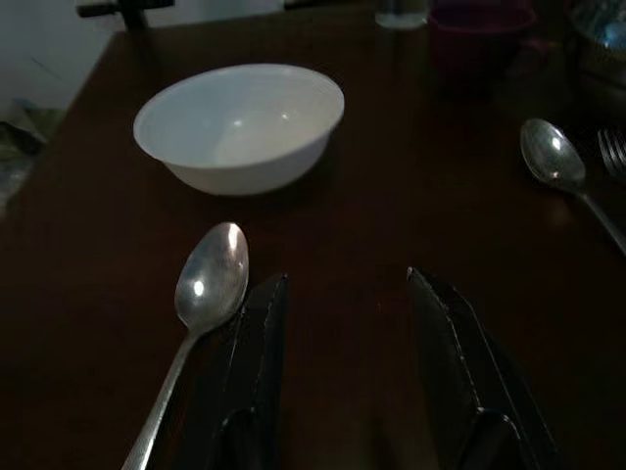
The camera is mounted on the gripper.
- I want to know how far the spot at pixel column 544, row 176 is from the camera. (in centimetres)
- 27.9 centimetres.
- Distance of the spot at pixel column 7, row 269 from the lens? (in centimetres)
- 26.6 centimetres.
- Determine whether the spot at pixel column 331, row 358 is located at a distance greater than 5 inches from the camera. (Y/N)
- Y.
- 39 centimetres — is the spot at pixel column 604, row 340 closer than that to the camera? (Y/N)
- Y.
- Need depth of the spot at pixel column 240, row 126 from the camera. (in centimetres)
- 33.9 centimetres.
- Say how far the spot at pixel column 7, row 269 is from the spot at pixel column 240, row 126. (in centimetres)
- 19.6 centimetres.
